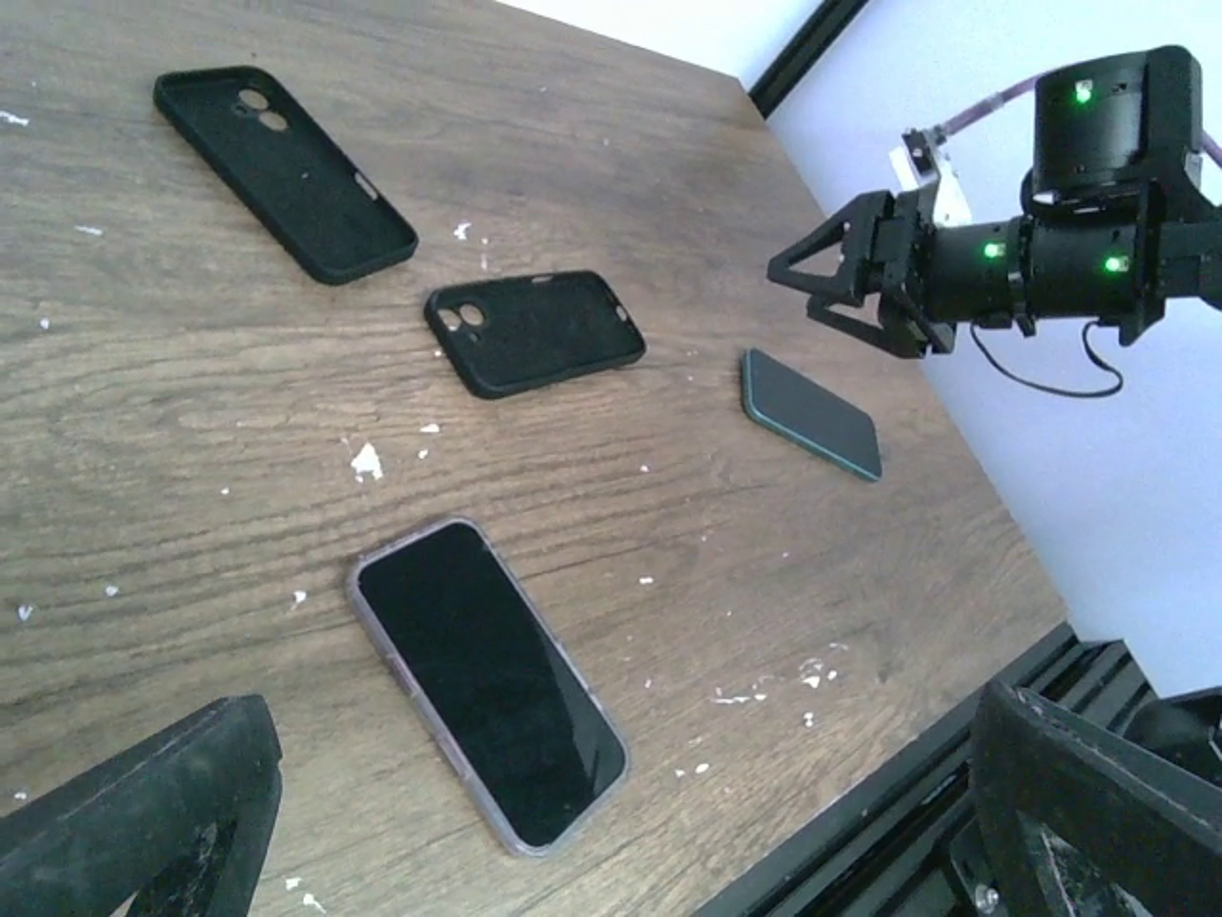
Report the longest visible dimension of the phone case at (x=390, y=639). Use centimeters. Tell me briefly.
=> Best guess, 14.9 centimetres.
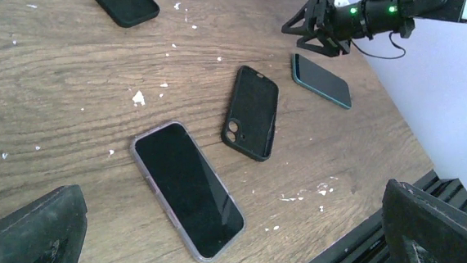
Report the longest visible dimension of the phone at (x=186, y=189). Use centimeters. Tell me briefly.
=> Best guess, 15.1 centimetres.
